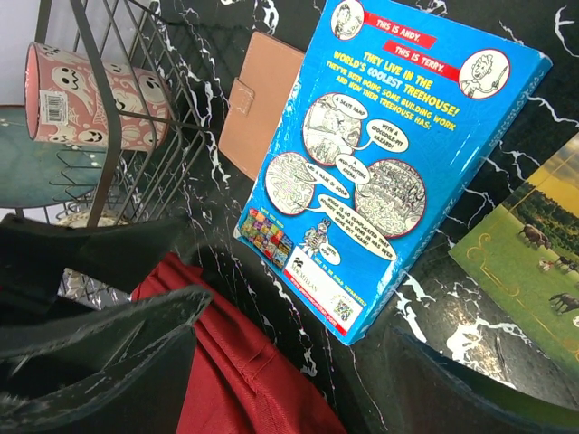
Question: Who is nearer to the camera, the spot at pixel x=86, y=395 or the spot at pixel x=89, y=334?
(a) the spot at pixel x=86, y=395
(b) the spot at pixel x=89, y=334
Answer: a

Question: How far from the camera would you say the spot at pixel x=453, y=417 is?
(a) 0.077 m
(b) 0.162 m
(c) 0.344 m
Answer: a

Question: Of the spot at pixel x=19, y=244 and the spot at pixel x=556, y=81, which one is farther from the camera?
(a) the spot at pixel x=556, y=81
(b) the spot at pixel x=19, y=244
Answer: b

